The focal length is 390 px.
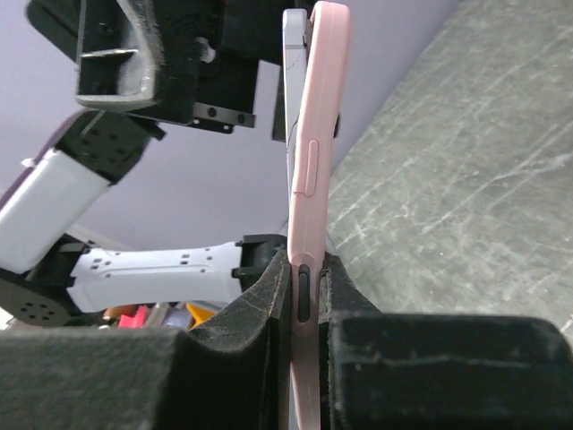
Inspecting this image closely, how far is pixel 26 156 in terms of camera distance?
0.720 m

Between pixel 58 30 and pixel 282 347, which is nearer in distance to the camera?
pixel 282 347

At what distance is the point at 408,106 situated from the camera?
617mm

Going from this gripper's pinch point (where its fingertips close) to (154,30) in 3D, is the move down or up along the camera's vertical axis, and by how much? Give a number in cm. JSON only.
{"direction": "up", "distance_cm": 9.6}

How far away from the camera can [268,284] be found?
110 millimetres

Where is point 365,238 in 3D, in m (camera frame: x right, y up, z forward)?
(0.115, -0.034, 0.552)

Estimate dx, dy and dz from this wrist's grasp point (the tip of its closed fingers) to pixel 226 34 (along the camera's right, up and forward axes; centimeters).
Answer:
(-4.7, 12.9, 9.3)

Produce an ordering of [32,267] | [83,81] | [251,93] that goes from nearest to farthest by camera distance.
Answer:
[83,81], [251,93], [32,267]

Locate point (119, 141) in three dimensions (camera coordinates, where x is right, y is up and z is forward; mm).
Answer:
(-136, 61, 334)

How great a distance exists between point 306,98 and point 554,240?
301 mm

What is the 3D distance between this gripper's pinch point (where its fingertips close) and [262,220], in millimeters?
652

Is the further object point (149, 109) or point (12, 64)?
point (12, 64)

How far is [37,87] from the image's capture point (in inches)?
26.20

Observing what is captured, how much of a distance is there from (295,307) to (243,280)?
34.5cm

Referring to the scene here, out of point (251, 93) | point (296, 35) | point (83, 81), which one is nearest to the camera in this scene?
point (296, 35)

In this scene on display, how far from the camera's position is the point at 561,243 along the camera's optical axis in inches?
11.99

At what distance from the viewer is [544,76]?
0.400 meters

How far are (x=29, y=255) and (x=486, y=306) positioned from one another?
45.9 cm

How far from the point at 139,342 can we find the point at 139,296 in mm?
484

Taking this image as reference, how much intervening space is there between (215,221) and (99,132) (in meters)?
0.463

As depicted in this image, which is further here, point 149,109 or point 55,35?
point 55,35

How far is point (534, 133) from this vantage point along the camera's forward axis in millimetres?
377

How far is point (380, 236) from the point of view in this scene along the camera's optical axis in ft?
1.718

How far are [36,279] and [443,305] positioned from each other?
0.440m

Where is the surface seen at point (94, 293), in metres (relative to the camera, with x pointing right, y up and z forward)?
(-0.220, -0.091, 0.473)

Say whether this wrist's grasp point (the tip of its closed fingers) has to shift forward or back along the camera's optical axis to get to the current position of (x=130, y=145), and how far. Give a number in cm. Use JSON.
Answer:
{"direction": "forward", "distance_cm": 18.9}

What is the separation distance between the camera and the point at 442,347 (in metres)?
0.032
